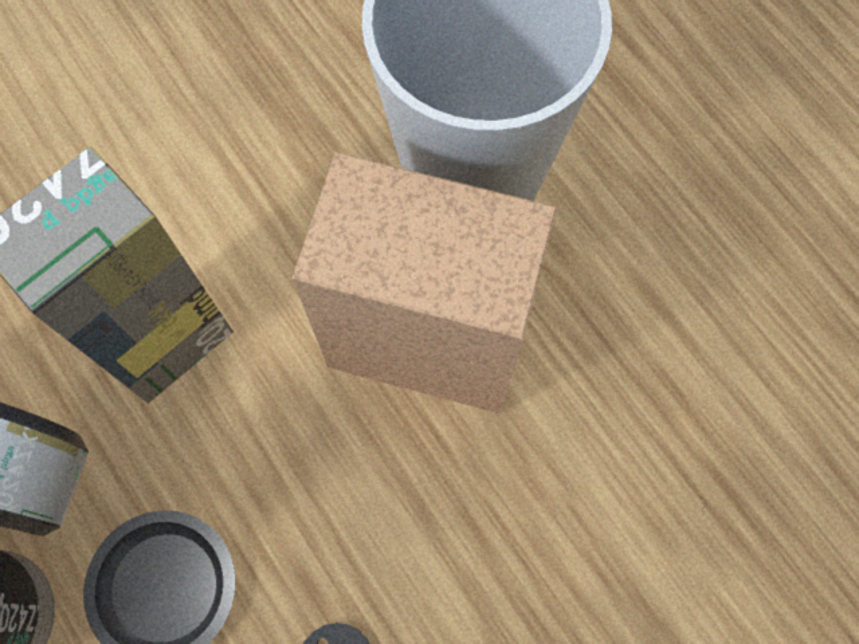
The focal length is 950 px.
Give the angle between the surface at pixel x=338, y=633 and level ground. approx. 0°
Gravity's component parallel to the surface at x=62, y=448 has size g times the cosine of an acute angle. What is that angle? approx. 14°
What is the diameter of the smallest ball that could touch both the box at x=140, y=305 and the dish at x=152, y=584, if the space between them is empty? approx. 4.2 cm
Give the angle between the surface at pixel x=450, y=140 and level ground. approx. 84°
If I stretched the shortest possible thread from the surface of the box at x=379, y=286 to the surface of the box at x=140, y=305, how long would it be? approx. 4.0 cm
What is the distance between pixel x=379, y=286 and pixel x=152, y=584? approx. 15.1 cm
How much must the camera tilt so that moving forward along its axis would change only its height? approx. 18°
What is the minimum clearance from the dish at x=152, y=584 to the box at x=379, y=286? approx. 7.2 cm
